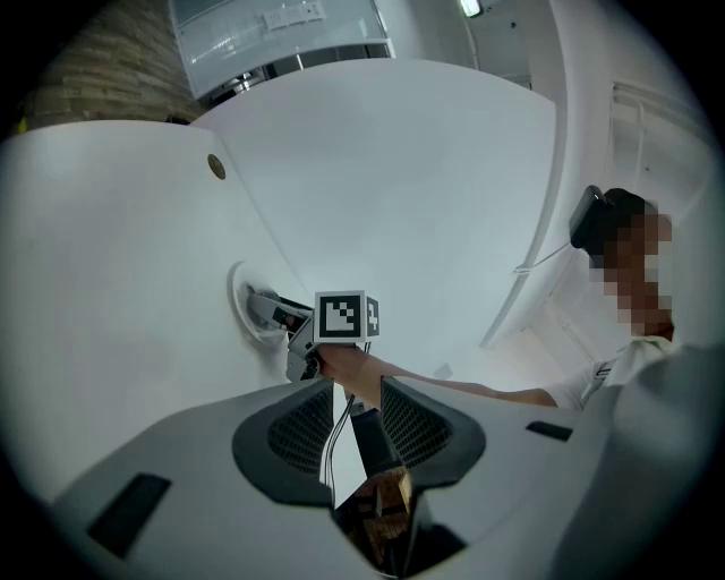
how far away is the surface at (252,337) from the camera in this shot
About 31.9cm.
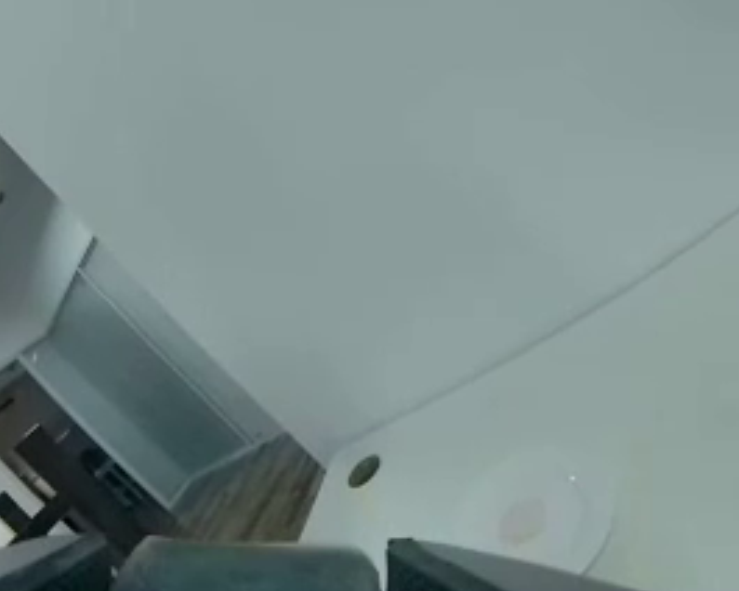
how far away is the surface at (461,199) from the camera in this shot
About 58.7cm.
